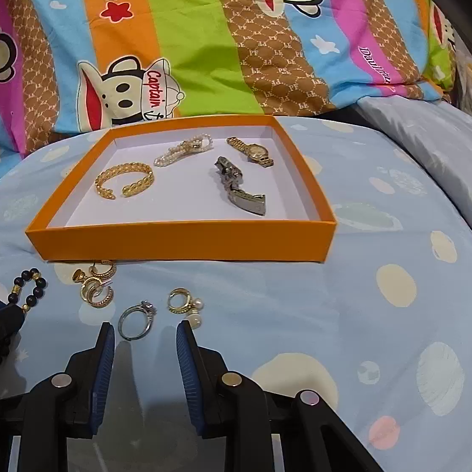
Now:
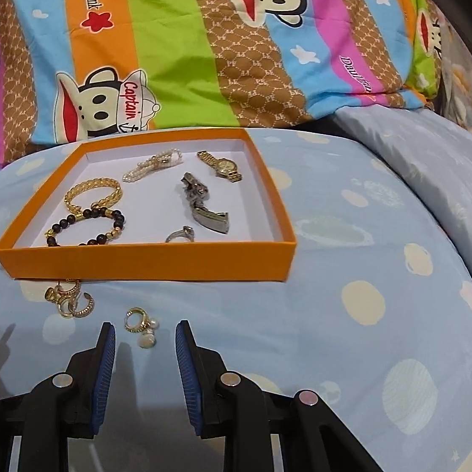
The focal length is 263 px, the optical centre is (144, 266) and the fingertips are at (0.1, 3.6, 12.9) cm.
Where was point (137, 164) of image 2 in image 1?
[168, 149]
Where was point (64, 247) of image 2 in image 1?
[101, 225]
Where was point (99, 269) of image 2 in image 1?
[138, 249]
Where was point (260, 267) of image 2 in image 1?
[300, 247]
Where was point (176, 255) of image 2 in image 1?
[220, 233]
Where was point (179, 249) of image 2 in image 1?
[223, 227]
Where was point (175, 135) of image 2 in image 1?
[204, 121]
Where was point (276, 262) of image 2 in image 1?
[316, 242]
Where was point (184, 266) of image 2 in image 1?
[227, 245]
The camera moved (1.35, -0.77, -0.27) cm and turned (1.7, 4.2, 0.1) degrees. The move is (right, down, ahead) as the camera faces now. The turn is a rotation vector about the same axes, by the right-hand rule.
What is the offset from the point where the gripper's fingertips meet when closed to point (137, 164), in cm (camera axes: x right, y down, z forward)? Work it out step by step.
Same point in image 1: (168, 149)
Lens distortion: too large to triangulate
Depth ≈ 27.1 cm
Right of the camera ≈ -0.8 cm
Down from the camera ≈ -11.1 cm
From the fingertips = (right, down, depth) - fingertips = (-0.8, -11.1, 27.1) - (0.1, 3.6, 12.9) = (-0.9, -14.7, 14.2) cm
Would closing now pinch that exact spot? no
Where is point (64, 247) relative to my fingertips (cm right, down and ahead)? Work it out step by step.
Same point in image 1: (101, 225)
Lens distortion: too large to triangulate
Depth ≈ 15.9 cm
Right of the camera ≈ -5.0 cm
Down from the camera ≈ -1.2 cm
From the fingertips = (right, down, depth) - fingertips = (-5.0, -1.2, 15.9) - (0.1, 3.6, 12.9) = (-5.1, -4.8, 3.0) cm
Would closing now pinch that exact spot? no
